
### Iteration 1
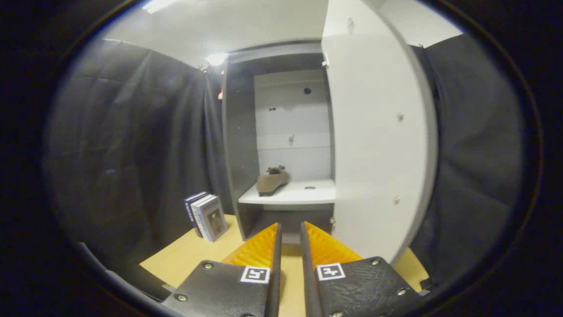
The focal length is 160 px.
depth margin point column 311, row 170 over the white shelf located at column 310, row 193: 0.207 m
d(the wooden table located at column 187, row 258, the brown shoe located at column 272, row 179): 0.596 m
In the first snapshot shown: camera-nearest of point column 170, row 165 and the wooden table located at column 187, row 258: the wooden table located at column 187, row 258

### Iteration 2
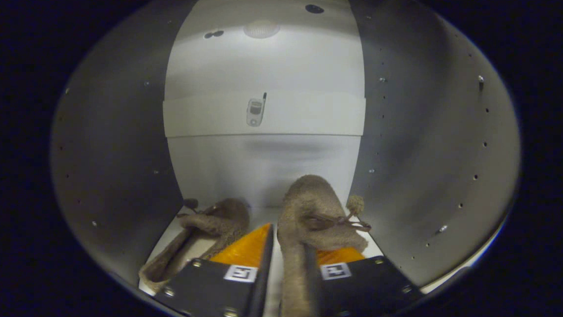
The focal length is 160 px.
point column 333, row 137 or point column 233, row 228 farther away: point column 333, row 137
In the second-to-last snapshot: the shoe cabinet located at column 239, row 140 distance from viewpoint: 0.574 m
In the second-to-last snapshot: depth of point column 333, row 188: 0.594 m

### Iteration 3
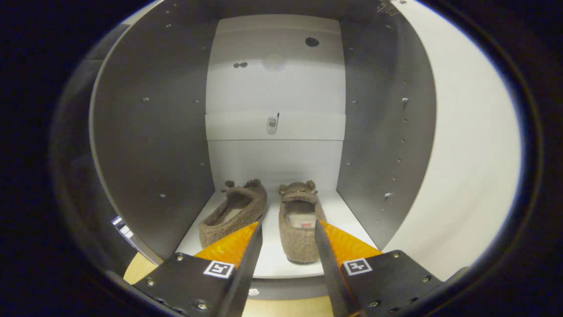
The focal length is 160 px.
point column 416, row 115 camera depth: 0.133 m

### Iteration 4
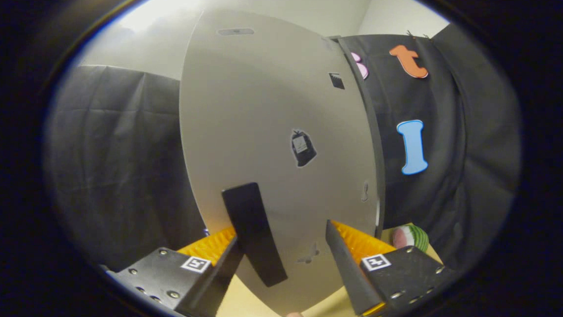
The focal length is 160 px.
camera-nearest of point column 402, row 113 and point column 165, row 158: point column 402, row 113
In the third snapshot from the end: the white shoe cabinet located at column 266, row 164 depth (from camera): 0.269 m

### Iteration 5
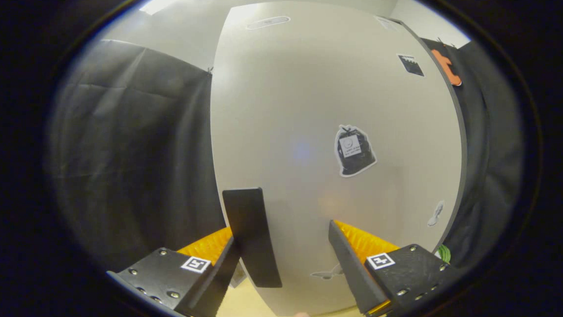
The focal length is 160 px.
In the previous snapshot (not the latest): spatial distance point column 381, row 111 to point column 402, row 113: 0.114 m
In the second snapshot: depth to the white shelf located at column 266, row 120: 0.241 m
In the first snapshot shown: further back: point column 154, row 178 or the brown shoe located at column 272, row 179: point column 154, row 178
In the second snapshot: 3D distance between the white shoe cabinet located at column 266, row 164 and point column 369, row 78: 0.241 m
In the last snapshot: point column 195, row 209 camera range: 0.650 m
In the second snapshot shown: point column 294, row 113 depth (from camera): 0.238 m
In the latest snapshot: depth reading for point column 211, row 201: 0.750 m
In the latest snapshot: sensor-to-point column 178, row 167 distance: 0.602 m
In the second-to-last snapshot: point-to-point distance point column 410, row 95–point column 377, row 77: 0.201 m
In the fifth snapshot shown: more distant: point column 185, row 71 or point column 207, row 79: point column 207, row 79
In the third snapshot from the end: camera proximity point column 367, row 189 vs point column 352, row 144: point column 367, row 189
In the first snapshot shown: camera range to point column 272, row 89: 0.744 m
